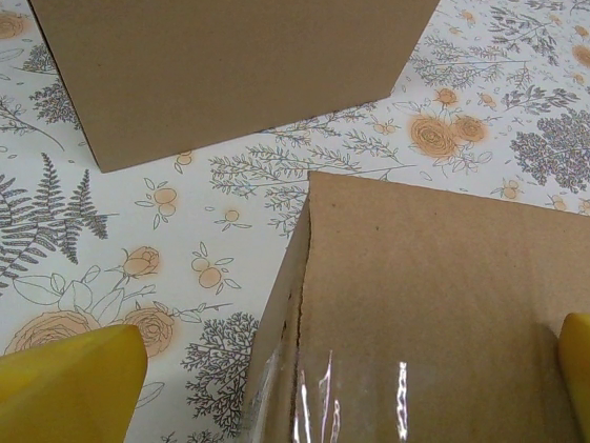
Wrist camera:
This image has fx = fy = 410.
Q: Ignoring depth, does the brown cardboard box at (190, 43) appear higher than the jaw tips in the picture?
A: yes
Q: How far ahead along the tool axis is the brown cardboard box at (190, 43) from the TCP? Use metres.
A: 0.145 m
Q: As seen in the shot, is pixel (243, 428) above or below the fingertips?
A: below
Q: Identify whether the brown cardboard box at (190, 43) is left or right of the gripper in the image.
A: left
